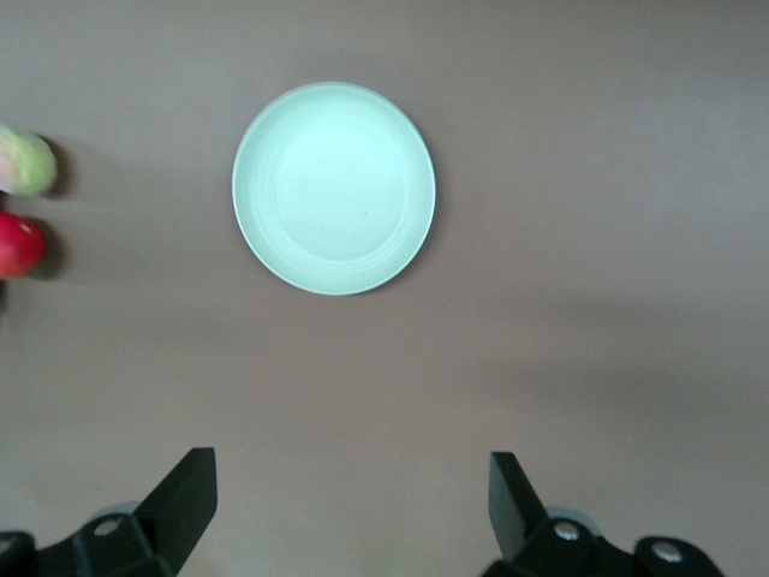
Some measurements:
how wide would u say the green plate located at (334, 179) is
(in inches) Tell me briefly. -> The span of the green plate located at (334, 179) from edge to edge is 8.8 inches.
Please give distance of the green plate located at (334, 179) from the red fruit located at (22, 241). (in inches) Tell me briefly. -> Straight-line distance, the green plate located at (334, 179) to the red fruit located at (22, 241): 14.7 inches.
